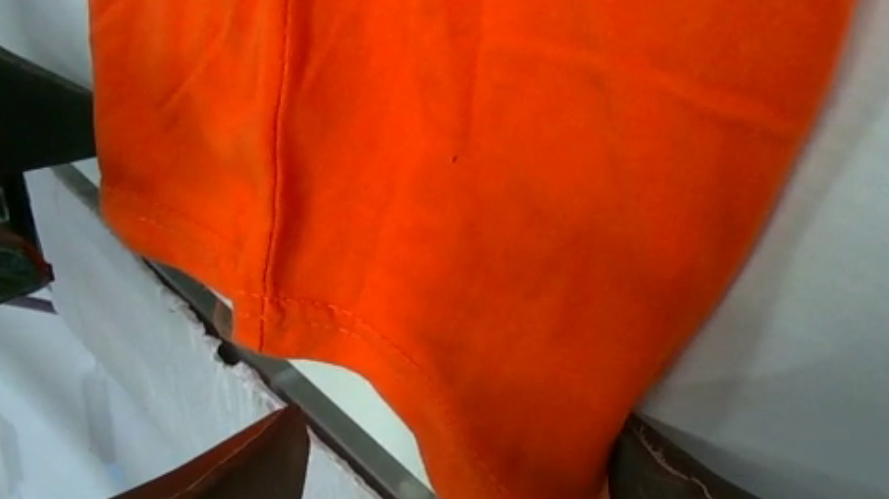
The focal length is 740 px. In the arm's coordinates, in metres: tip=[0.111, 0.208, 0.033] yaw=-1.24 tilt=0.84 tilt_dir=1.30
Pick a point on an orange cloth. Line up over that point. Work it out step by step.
Orange cloth: at (473, 132)
Going straight down, the gripper lands at: (483, 413)
Offset right in the picture ≈ -0.011 m
Offset up in the picture ≈ 0.055 m
Picture right, in the arm's axes = (cos(yaw), sin(yaw)) = (cos(-1.24), sin(-1.24)) = (0.325, -0.946)
Picture up, in the arm's axes = (-sin(yaw), cos(yaw)) = (0.946, 0.325)
Move = offset right × picture right + offset up × picture up = -0.011 × (0.325, -0.946) + 0.055 × (0.946, 0.325) = (0.048, 0.028) m
Target = tip + move = (0.111, 0.208) + (0.048, 0.028) = (0.159, 0.236) m
Distance to move = √(0.048² + 0.028²) = 0.056 m
Already lined up (within 0.02 m)? 0.056 ≥ 0.02, so no
